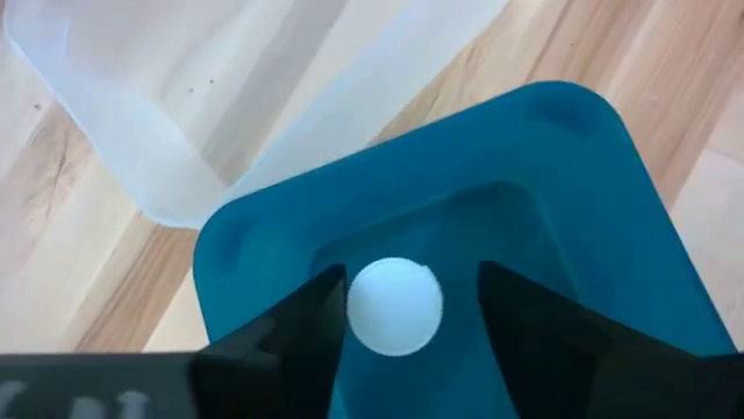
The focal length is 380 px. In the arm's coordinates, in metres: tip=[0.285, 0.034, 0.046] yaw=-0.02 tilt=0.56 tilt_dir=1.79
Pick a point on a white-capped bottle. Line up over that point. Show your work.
White-capped bottle: at (395, 305)
Where the gripper would land: (410, 278)
Gap right in the picture ≈ -0.004 m
Gap up in the picture ≈ -0.007 m
Picture right, in the arm's axes = (cos(yaw), sin(yaw)) = (cos(-0.02), sin(-0.02)) = (1.000, -0.020)
Picture up, in the arm's axes = (-sin(yaw), cos(yaw)) = (0.020, 1.000)
Move = gap right × picture right + gap up × picture up = -0.004 × (1.000, -0.020) + (-0.007) × (0.020, 1.000) = (-0.004, -0.007) m
Target = tip + move = (0.285, 0.034) + (-0.004, -0.007) = (0.281, 0.027) m
Length of the move = √((-0.004)² + (-0.007)²) = 0.008 m
Already lined up (within 0.02 m)? 0.008 < 0.02, so yes
